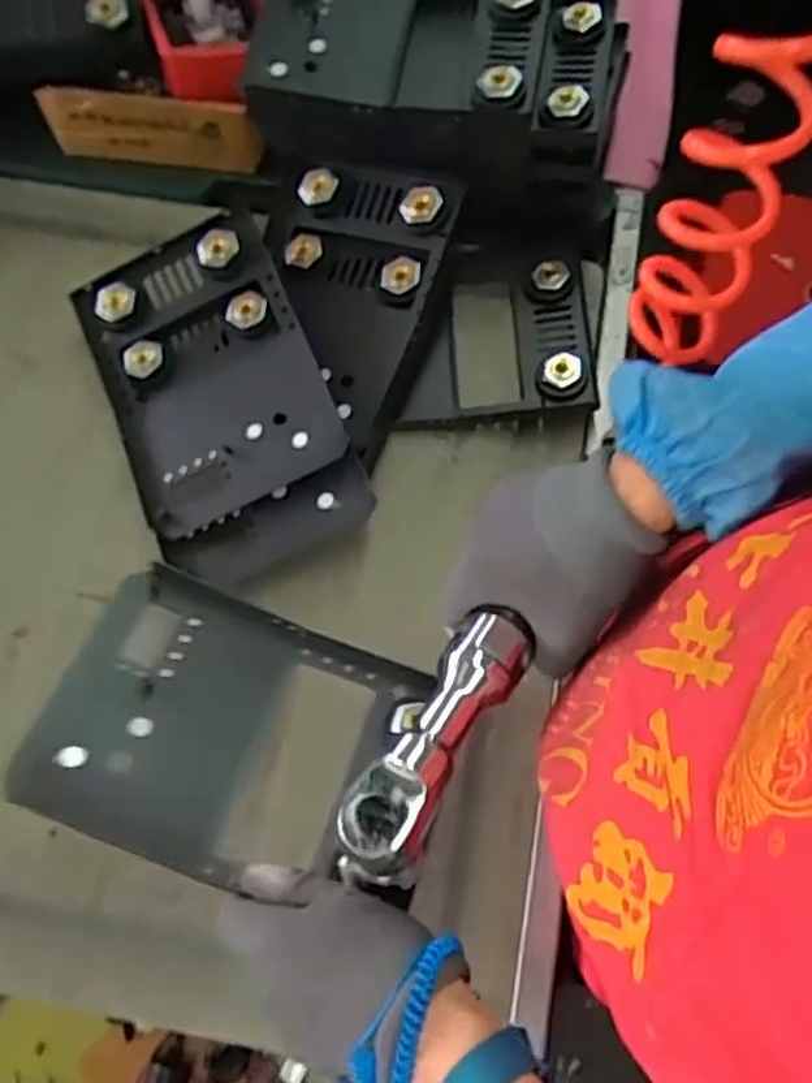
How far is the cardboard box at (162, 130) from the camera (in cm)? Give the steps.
Opposite edges: (44, 118), (262, 141)
Real size ≈ 18.5 cm
Apparent size = √((262 - 44)² + (141 - 118)²) = 219 px
Focal length ≈ 850 px
Depth = focal length × real size / apparent size = 850 × 18.5 / 219 = 71.8 cm
